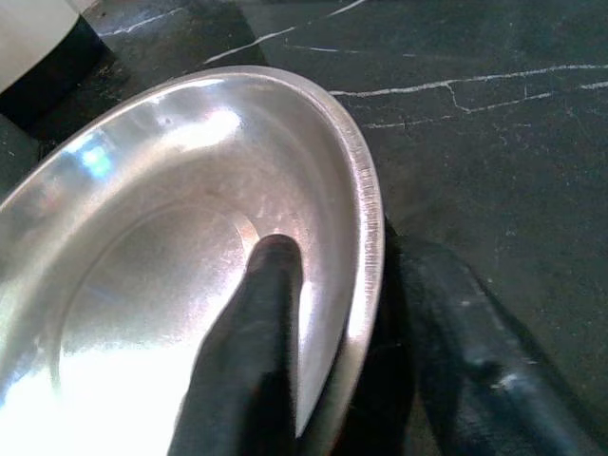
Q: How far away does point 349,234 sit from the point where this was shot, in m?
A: Point 349,234 sits about 0.108 metres away.
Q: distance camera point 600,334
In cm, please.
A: Approximately 9.2 centimetres.
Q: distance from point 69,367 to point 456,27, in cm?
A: Best guess: 22.4 centimetres.
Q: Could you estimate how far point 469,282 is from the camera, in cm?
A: 7.0 centimetres or so.
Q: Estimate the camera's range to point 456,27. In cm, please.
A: 17.7 centimetres from the camera.
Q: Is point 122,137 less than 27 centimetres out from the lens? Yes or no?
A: Yes.
